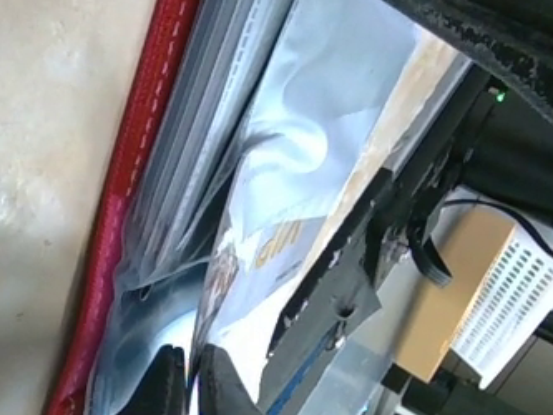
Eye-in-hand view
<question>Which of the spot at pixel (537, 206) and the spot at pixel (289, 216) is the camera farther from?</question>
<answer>spot at pixel (537, 206)</answer>
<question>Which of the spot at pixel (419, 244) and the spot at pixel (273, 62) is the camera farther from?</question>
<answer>spot at pixel (419, 244)</answer>
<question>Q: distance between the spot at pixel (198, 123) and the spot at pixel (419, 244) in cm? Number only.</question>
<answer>24.7</answer>
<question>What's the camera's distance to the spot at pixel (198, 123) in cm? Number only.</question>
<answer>11.8</answer>
